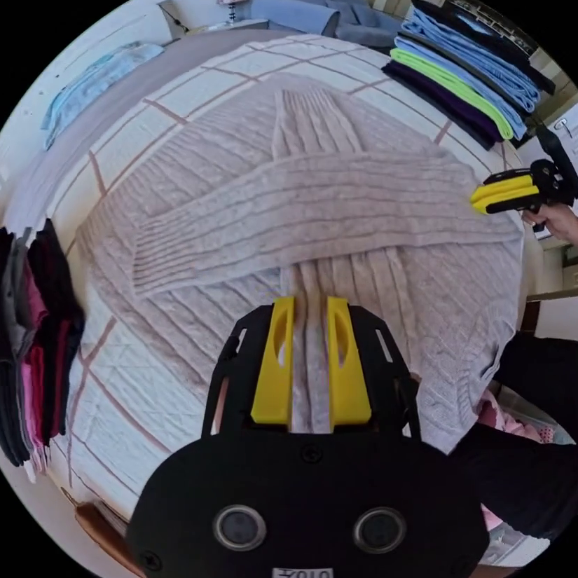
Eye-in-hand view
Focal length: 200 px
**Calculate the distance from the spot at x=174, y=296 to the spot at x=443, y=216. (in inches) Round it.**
I'd say 13 in.

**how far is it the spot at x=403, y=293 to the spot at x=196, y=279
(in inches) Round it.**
Estimated: 8 in.

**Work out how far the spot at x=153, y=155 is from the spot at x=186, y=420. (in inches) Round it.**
roughly 14 in

